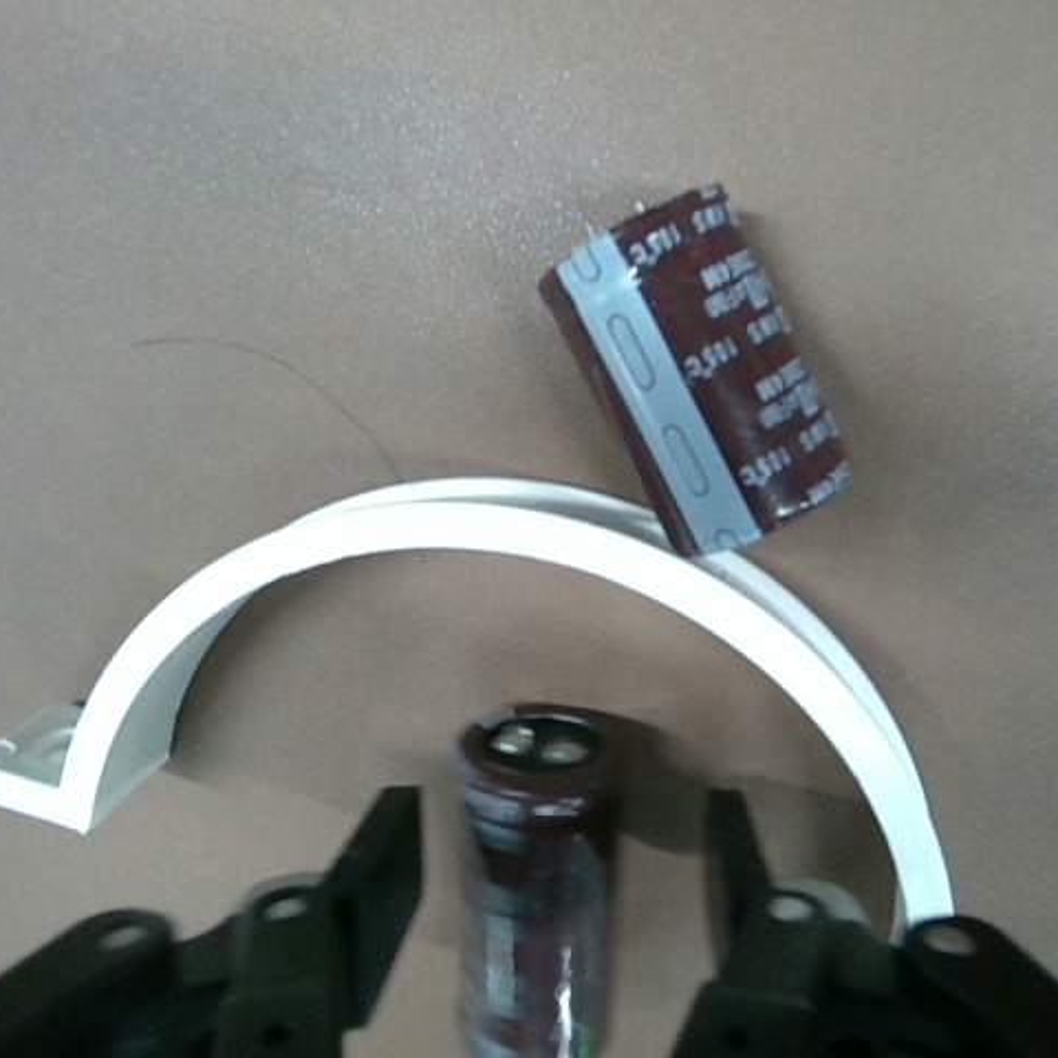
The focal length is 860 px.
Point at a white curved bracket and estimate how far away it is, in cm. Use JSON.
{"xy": [65, 770], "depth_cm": 15.3}
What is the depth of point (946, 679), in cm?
14.9
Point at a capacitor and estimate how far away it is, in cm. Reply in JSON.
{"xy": [541, 765], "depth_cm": 14.5}
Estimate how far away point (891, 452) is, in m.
0.141
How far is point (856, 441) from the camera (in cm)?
14.1
